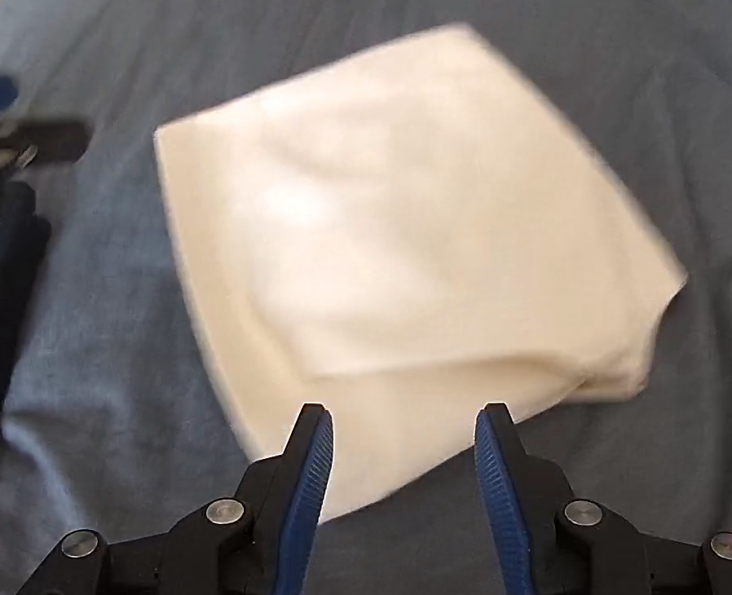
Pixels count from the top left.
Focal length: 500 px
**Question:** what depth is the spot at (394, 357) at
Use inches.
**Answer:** 8.2 in

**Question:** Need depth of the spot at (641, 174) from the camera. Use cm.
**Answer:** 26.1 cm

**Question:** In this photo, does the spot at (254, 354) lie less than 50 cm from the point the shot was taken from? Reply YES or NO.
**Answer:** YES

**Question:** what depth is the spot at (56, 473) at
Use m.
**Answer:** 0.209 m

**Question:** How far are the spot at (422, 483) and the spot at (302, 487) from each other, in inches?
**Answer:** 4.7 in

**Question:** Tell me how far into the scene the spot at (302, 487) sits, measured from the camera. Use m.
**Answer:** 0.088 m

